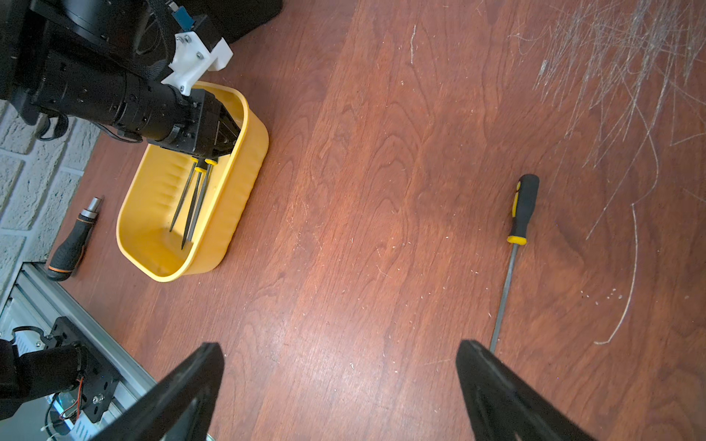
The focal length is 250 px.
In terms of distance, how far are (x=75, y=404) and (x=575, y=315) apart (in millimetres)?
670

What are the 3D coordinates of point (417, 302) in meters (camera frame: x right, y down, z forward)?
(0.077, 0.082, 0.254)

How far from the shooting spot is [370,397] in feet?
0.833

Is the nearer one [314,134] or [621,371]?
[621,371]

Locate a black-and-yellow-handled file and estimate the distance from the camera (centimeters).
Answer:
(523, 208), 22.2 centimeters

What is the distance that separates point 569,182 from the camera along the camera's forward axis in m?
0.229

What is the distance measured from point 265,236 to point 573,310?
1.082 ft

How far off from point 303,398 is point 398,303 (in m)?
0.149

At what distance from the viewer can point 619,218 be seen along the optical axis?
212 mm

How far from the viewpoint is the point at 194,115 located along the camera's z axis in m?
0.284

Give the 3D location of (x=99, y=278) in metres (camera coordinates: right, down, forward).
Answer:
(-0.441, 0.104, 0.450)

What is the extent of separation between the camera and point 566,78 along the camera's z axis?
24.4 cm

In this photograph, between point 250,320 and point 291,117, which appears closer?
point 250,320

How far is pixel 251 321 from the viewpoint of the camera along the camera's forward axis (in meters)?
0.319

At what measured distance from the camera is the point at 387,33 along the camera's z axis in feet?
1.057

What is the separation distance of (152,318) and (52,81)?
320 millimetres

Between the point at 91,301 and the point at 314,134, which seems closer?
the point at 314,134

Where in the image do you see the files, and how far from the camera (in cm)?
(193, 206), 38.3 cm

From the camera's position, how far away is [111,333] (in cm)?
41.2
